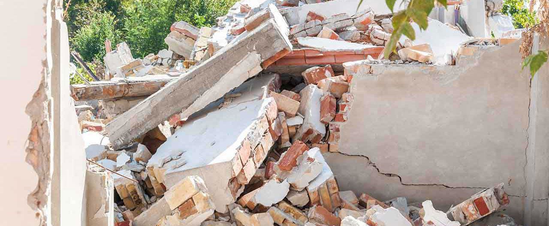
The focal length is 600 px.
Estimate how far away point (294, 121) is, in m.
6.430
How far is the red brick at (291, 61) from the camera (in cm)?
721.9
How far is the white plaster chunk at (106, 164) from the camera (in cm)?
619.1
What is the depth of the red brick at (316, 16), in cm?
899.2
